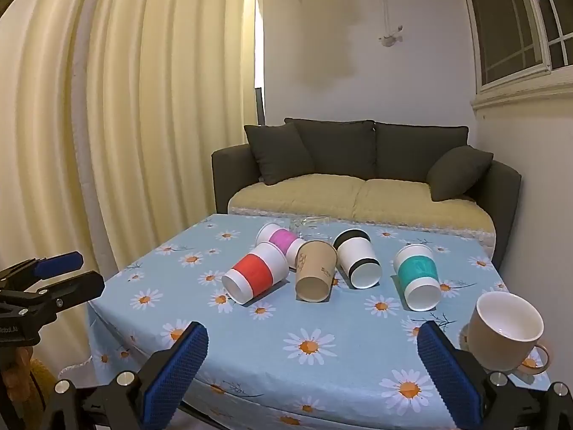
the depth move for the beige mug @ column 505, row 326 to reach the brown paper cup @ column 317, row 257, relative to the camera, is farther
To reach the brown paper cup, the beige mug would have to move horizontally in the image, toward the left.
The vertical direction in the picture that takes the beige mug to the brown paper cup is up.
